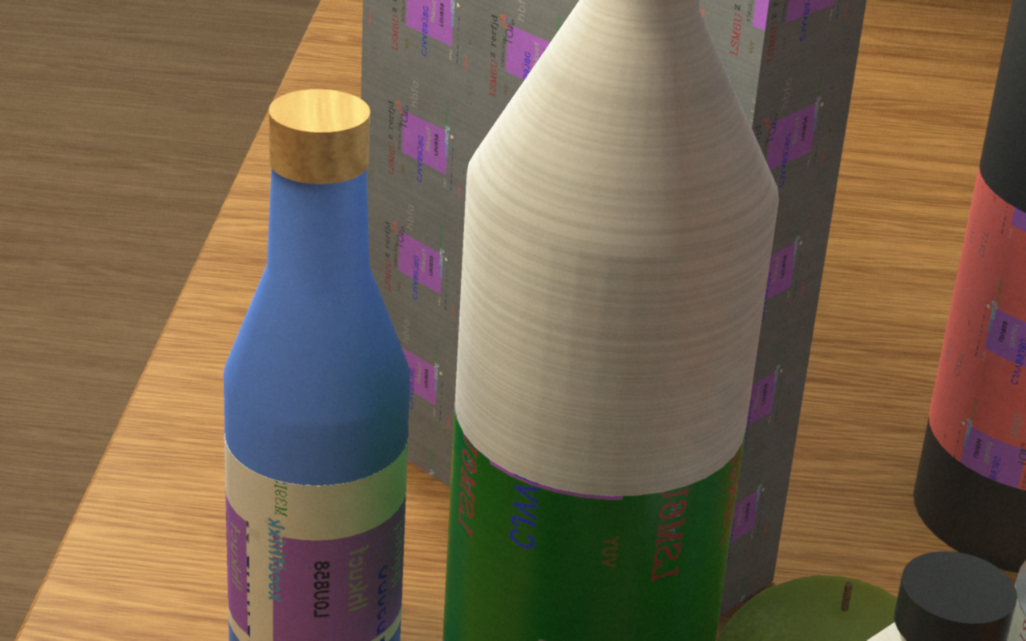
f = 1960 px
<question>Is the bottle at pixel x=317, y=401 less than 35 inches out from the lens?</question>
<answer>Yes.</answer>
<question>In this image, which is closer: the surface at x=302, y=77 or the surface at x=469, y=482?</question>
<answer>The surface at x=469, y=482.</answer>
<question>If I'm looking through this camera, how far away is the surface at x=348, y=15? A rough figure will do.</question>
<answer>Approximately 49 inches.</answer>
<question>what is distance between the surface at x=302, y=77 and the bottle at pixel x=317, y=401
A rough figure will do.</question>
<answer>Approximately 23 inches.</answer>
